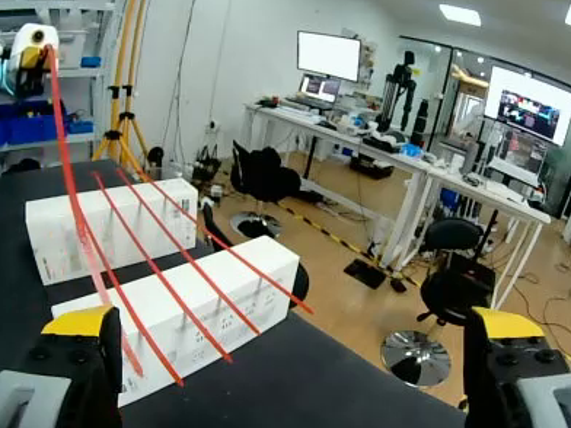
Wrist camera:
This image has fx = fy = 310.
In camera coordinates, the blocks near 201,287 has a depth of 0.29 meters.
The range from the camera to the surface at 242,171 is 1.85 meters.
The distance from the camera to the surface at 257,195 is 1.93 meters.
The surface at 242,171 and the blocks near 201,287 sit about 1.60 meters from each other.
Measured point to point, the surface at 195,40 and the surface at 257,195 are 1.65 meters apart.
In this image, the depth of the surface at 463,47 is roughly 4.25 meters.
